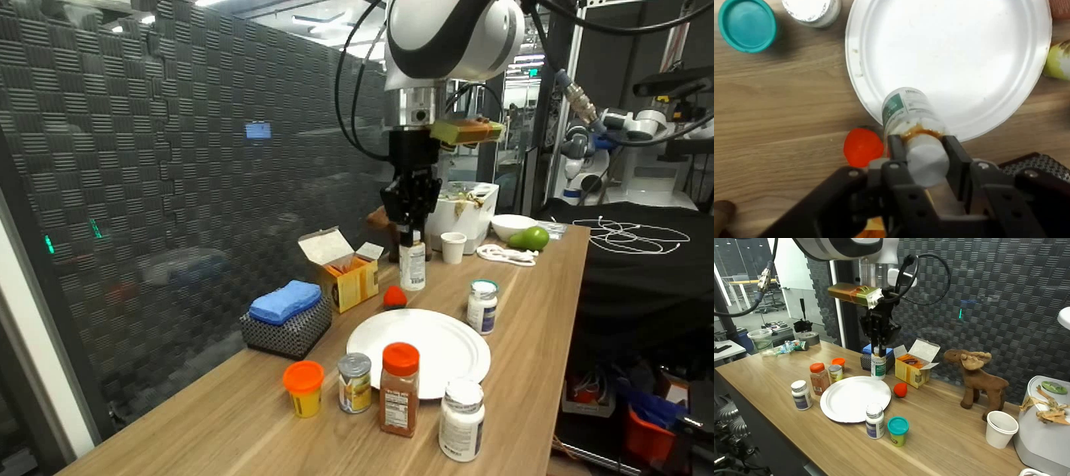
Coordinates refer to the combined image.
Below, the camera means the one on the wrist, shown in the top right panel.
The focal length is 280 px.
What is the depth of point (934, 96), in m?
0.330
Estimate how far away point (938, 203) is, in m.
0.375
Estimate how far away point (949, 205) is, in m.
0.376
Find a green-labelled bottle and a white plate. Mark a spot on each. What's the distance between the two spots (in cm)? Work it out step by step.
Green-labelled bottle: pixel (907, 108), depth ~ 18.8 cm
White plate: pixel (951, 49), depth ~ 31.5 cm
Offset across the image ~ 9.6 cm
Depth offset = 31.5 - 18.8 = 12.7 cm
Straight-line distance = sqrt(offset across the image**2 + depth offset**2) = sqrt(9.6**2 + 12.7**2) = 15.9 cm
